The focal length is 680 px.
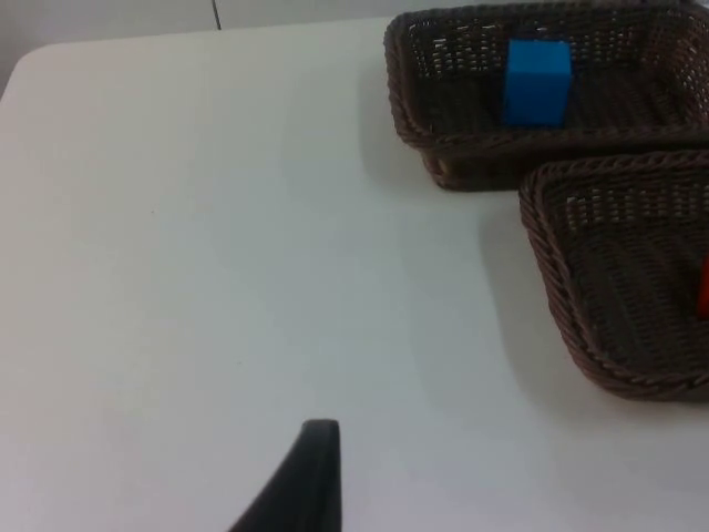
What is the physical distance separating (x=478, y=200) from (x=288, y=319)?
0.622 ft

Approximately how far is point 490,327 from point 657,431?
12.2 centimetres

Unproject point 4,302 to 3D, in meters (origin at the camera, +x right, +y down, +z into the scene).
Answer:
(-0.261, 0.017, 0.506)

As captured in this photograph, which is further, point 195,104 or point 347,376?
point 195,104

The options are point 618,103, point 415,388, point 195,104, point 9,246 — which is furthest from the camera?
point 195,104

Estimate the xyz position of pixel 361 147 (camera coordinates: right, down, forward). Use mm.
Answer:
(3, -117, 606)

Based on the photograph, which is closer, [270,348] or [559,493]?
[559,493]

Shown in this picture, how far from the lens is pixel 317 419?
43.1 cm

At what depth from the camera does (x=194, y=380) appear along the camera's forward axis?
45.7 cm

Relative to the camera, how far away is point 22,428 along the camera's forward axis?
43.8cm

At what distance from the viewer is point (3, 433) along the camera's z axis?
43.6 cm

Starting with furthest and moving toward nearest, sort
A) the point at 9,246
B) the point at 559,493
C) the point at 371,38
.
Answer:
the point at 371,38, the point at 9,246, the point at 559,493

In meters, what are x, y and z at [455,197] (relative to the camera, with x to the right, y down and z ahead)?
(0.080, -0.067, 0.560)

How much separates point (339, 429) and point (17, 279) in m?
0.280

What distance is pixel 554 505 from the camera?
394 millimetres

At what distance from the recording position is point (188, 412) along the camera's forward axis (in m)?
0.441

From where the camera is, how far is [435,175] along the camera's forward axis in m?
0.557

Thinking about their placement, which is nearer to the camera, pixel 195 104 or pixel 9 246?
pixel 9 246

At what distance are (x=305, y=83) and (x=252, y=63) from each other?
67 millimetres

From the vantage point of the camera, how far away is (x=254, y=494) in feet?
0.288

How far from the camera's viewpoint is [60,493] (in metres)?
0.409

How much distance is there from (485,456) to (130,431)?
8.80 inches

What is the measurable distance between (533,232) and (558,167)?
2.60 inches
